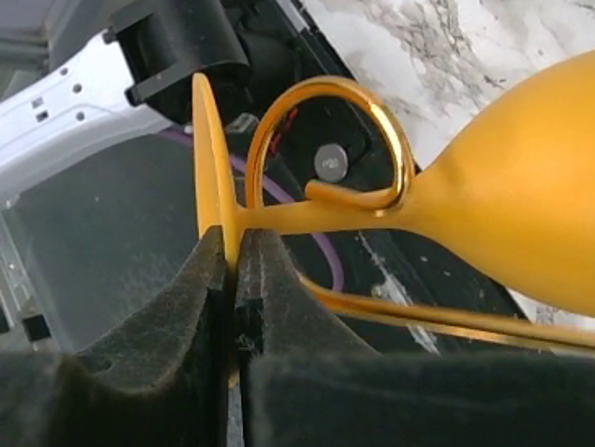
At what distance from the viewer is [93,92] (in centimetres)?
39.3

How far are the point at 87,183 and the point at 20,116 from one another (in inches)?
11.82

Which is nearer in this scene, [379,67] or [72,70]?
[72,70]

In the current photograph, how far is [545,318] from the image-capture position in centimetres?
40.4

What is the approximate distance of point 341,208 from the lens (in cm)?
16.1

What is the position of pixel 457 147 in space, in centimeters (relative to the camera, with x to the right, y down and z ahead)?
(4.2, -2.0, 16.9)

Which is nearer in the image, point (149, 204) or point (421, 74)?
point (421, 74)

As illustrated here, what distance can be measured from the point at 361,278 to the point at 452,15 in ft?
0.64

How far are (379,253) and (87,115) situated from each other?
0.733ft

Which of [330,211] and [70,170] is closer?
[330,211]

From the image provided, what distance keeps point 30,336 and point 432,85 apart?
58.3cm

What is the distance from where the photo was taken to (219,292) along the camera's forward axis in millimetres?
106

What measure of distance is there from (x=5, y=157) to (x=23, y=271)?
1.432 feet

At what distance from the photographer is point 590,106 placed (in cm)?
15.3

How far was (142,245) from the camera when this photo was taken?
64.7 cm

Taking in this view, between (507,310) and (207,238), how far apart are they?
12.85 inches

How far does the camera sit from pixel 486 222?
16.0 cm

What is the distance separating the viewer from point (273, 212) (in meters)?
0.15

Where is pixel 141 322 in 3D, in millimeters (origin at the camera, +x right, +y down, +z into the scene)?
(-22, 14, 92)

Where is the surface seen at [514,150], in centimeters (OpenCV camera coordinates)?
(5.2, -1.8, 15.6)

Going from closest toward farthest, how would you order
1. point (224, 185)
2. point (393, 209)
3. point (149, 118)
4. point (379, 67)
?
point (224, 185) → point (393, 209) → point (149, 118) → point (379, 67)

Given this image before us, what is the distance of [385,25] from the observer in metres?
0.44

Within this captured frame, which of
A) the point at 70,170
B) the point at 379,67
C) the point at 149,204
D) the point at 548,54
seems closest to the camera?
the point at 548,54
